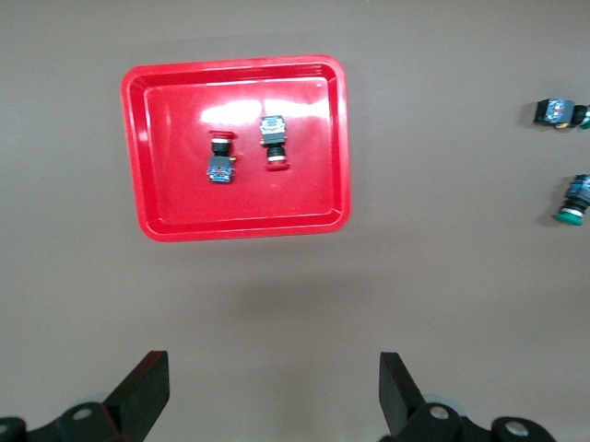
Input: Width across the red tray at (175, 103), please. Report lengths in cm. Format: JSON
Output: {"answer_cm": 32.9}
